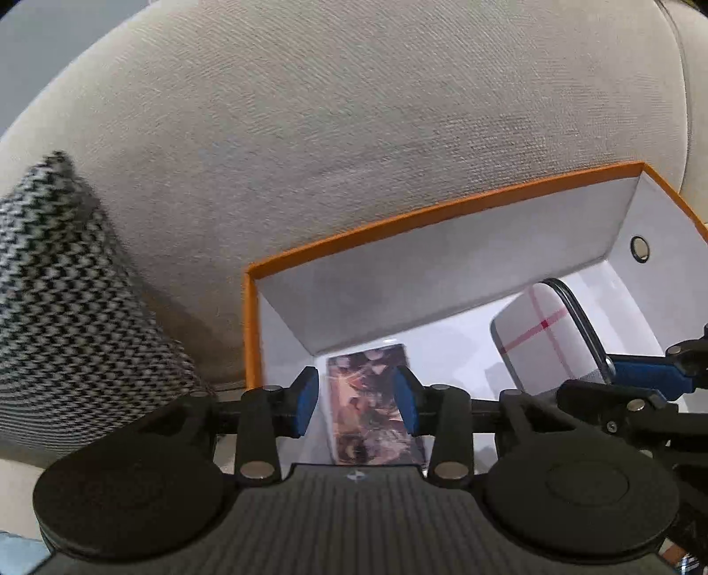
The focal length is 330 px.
how much further is the point at (441, 185) than the point at (209, 120) from the cam
In inches, please. Reply in plain English.

1.5 in farther.

Depth estimate for the point at (558, 192), please. In inches, please. Reply in plain English.

It's 6.9 in away.

From the camera, how far is the point at (136, 91)? In inches, please. Reply in plain English.

Approximately 5.2 in.

What distance separates the point at (414, 93) from the camera? In inches, please. Reply in plain English.

6.1 in or so.

